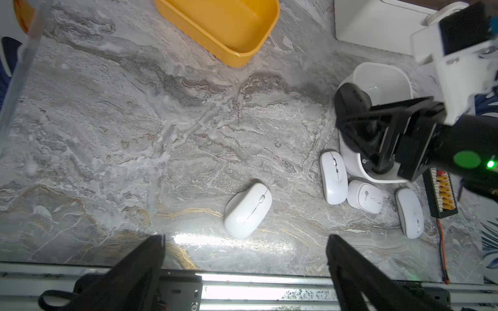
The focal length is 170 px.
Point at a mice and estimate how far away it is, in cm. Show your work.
Pixel: (248, 207)
Endpoints: (227, 230), (267, 188)
Apparent size = √((267 − 227)² + (230 − 188)²) = 58 px
Physical size ≈ 10.7 cm
Distance from the camera = focal length × physical size / apparent size = 170 × 10.7 / 58 = 31.4 cm
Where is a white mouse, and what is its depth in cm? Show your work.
Pixel: (407, 200)
Endpoints: (399, 215), (422, 210)
Apparent size = √((422 − 399)² + (215 − 210)²) = 24 px
Physical size ≈ 5.8 cm
Distance from the camera = focal length × physical size / apparent size = 170 × 5.8 / 24 = 41.1 cm
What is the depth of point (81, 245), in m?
0.288
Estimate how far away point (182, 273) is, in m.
0.316
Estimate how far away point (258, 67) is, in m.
0.395
